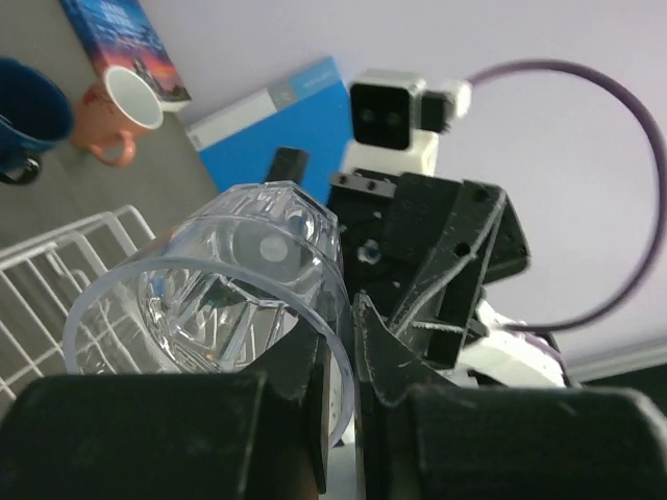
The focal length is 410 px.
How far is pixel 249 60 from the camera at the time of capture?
2.391 feet

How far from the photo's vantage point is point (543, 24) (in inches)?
24.51

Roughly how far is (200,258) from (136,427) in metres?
0.076

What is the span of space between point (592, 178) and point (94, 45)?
0.817 m

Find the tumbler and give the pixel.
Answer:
[224,286]

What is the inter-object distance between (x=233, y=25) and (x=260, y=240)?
734 mm

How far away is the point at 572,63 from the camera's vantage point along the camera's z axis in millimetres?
633

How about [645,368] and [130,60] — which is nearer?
[130,60]

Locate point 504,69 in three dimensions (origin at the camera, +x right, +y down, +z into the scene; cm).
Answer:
(26.9, -29.5, 65.5)

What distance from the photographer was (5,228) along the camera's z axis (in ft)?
1.355

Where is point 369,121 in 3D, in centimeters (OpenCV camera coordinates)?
(1.8, -7.8, 24.5)

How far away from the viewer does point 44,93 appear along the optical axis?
42.7cm

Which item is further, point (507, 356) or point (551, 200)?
point (551, 200)

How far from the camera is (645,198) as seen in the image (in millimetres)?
673

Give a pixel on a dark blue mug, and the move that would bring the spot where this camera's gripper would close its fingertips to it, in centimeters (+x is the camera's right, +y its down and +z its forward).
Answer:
(26, 117), offset (-34.5, -16.6, 29.4)

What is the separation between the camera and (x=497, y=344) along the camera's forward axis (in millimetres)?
404

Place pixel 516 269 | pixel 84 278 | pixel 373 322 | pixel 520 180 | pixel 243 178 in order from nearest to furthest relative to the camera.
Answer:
pixel 373 322 → pixel 516 269 → pixel 84 278 → pixel 520 180 → pixel 243 178

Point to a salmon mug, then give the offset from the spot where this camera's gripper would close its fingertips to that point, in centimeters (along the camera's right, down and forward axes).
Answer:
(117,117), offset (-26.7, -17.9, 33.4)

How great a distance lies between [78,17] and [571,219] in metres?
0.852

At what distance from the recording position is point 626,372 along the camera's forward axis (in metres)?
0.798
